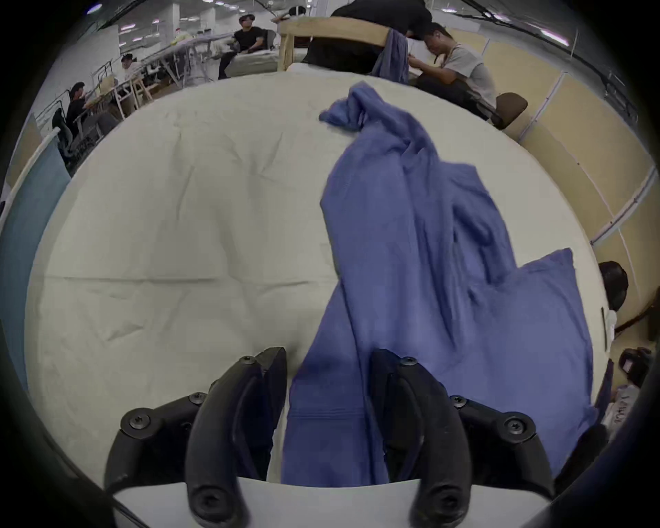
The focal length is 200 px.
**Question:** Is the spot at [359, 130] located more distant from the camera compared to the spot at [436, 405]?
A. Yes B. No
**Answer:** A.

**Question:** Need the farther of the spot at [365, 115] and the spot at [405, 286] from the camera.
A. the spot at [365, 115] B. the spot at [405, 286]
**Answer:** A.

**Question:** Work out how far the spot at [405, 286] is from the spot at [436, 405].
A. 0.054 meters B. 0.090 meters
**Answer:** B.

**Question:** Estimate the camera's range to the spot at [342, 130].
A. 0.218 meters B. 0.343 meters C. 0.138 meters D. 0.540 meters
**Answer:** A.

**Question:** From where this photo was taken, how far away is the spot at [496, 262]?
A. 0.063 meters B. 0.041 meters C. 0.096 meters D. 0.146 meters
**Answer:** D.

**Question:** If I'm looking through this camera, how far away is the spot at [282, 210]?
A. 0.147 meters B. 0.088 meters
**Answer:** A.

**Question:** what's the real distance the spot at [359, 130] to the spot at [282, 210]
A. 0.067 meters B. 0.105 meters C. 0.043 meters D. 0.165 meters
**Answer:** D.

